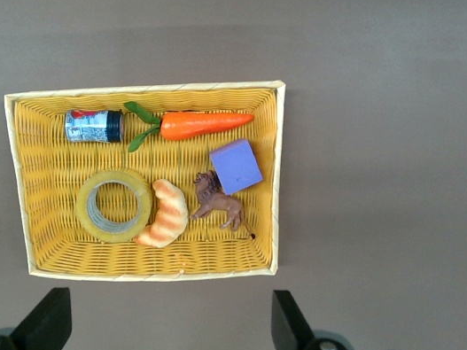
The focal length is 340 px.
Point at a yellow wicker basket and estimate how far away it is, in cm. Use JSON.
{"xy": [51, 165], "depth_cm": 55.1}
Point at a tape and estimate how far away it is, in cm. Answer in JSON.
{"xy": [109, 231], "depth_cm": 52.5}
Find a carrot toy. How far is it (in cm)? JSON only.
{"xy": [178, 125], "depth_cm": 50.7}
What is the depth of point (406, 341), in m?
0.618
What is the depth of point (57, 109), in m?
0.511
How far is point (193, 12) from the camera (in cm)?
51.2
